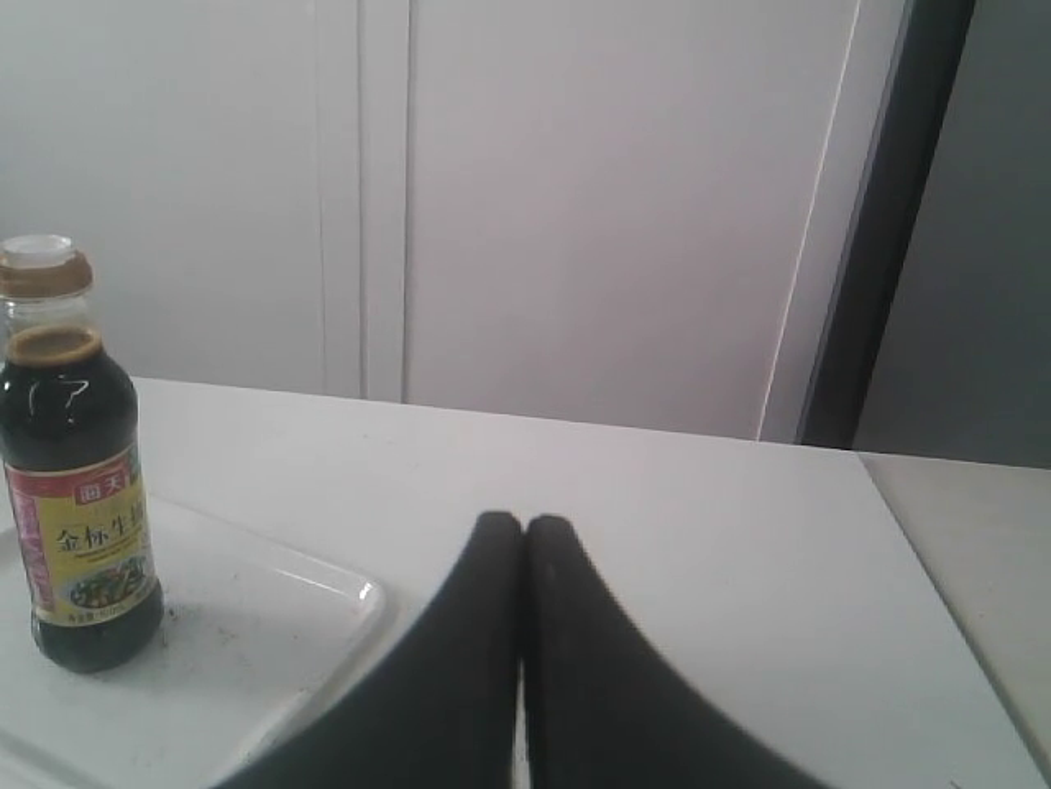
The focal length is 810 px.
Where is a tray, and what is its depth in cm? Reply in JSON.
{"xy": [278, 635], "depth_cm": 48.1}
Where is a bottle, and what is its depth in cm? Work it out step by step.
Position in the image: (76, 462)
Edge pixels: (43, 235), (100, 670)
Size in pixels = sqrt((100 - 43)**2 + (670 - 235)**2) = 439 px
Physical size ~ 23.3 cm
Distance = focal length * physical size / size in pixels = 810 * 23.3 / 439 = 43.0 cm
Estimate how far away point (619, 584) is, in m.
0.546
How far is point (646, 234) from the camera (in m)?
1.124
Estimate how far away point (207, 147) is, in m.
1.148
